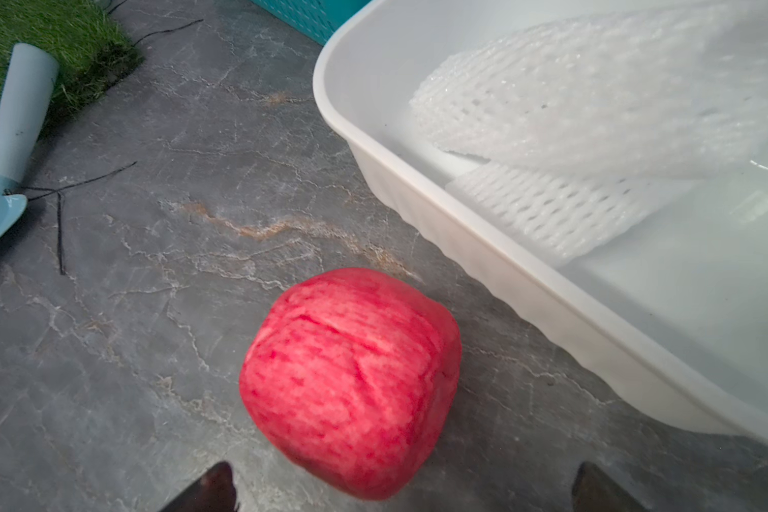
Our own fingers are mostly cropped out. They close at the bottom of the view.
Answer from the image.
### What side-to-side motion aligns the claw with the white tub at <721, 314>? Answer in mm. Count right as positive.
+139

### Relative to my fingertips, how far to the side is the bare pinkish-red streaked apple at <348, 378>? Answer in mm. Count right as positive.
-15

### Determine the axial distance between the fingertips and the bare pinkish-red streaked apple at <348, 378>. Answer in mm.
11

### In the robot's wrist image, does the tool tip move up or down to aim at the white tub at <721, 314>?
up

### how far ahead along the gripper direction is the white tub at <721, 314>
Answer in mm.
68

